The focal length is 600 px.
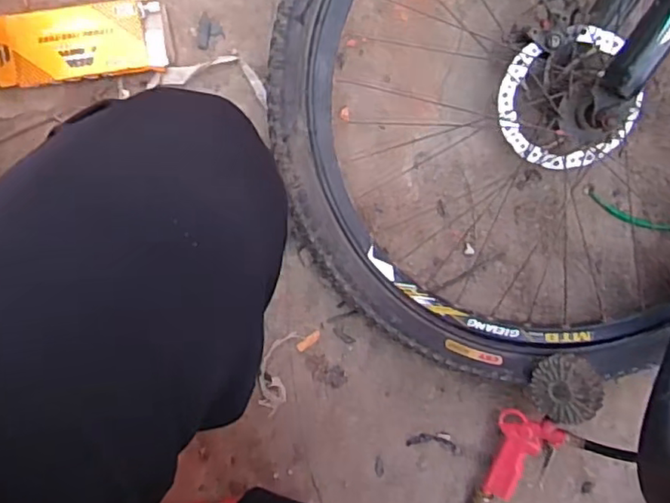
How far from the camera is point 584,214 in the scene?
29.05 inches

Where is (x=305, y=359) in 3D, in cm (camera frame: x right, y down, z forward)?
(-3.5, 12.7, 73.1)

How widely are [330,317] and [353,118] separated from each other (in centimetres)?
23.7

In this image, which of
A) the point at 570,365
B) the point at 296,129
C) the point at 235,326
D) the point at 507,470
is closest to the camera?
the point at 235,326

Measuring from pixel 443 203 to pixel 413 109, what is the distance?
0.382 feet

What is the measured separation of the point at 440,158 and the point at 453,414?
1.043 ft

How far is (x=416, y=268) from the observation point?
0.725 m

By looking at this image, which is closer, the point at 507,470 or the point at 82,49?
the point at 82,49

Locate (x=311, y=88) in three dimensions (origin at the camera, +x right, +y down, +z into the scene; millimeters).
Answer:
(-23, -162, 592)

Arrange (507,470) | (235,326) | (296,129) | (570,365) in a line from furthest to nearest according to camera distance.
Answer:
1. (507,470)
2. (570,365)
3. (296,129)
4. (235,326)

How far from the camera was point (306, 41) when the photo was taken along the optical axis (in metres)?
0.570

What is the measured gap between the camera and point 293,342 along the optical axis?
72.9cm

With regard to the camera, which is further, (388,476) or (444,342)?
(388,476)

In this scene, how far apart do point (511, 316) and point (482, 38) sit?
333 mm

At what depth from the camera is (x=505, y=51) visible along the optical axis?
657mm

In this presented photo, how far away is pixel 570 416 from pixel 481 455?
151 mm

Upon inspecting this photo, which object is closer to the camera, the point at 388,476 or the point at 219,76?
the point at 219,76

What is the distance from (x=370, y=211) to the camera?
0.711 m

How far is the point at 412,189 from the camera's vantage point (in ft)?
2.336

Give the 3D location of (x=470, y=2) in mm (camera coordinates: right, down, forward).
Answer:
(155, -285, 672)

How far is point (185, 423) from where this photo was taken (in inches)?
13.61

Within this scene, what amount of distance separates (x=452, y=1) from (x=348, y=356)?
0.434 meters

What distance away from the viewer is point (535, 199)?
2.365ft
